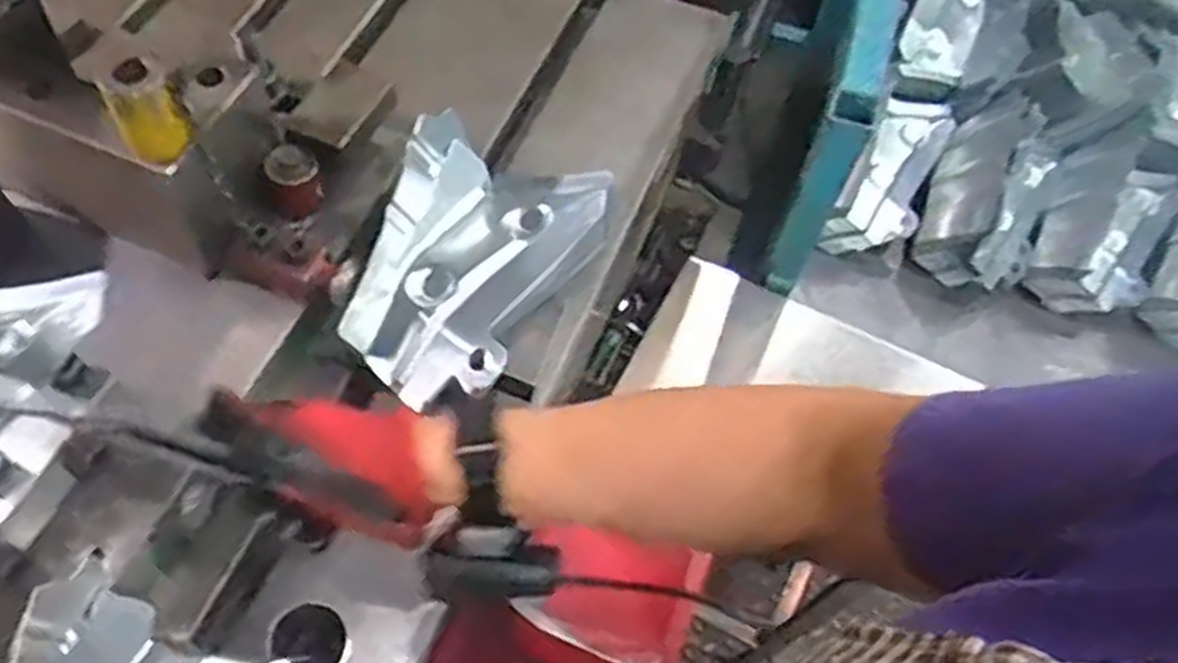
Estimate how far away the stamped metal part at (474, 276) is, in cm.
66.1
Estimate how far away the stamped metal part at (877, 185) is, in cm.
125.1
